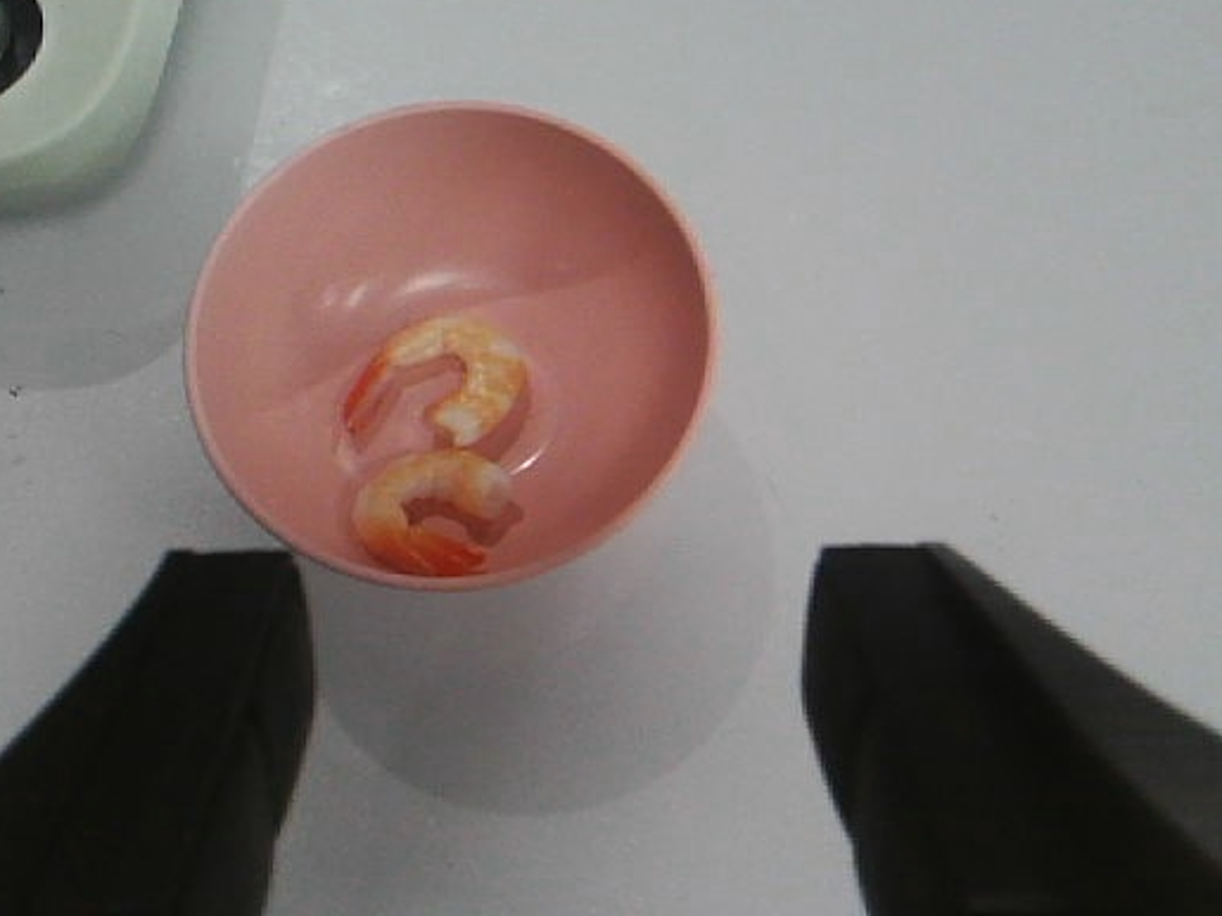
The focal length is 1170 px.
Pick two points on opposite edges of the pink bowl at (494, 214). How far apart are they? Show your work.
Real span ≈ 13.6 cm
Edges: (266, 528), (631, 163)
Span in the image = √((631 - 266)² + (528 - 163)²) = 516 px
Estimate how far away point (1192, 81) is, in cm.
40.0
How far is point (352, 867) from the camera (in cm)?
29.9
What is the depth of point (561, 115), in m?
0.40
